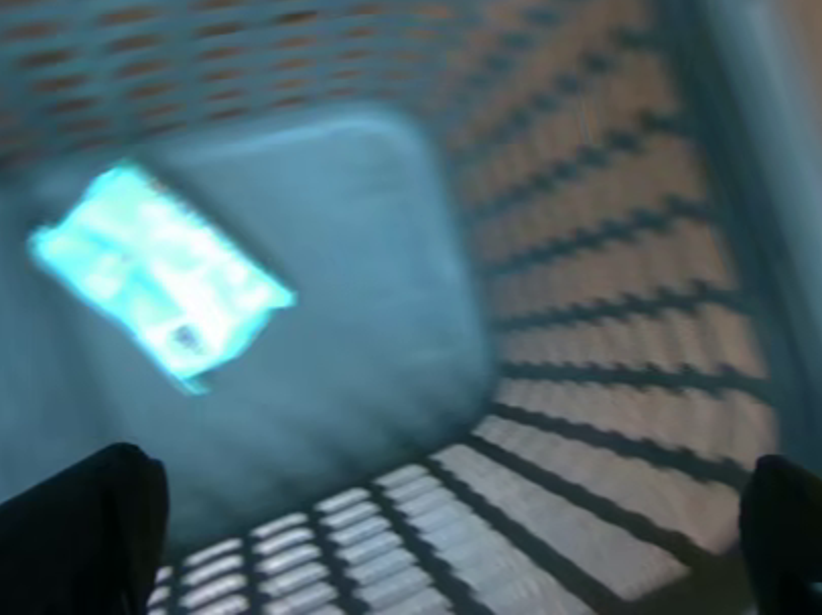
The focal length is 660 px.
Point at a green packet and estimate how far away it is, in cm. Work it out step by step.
Location: (137, 252)
Edges: (79, 203), (247, 348)
Size in pixels = √((247 - 79)² + (348 - 203)²) = 222 px
Real size ≈ 11.8 cm
Distance from the camera = focal length × real size / size in pixels = 660 × 11.8 / 222 = 35.1 cm
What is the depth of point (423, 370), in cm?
41.8
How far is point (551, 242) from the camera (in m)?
0.355
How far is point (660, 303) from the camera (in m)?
0.290
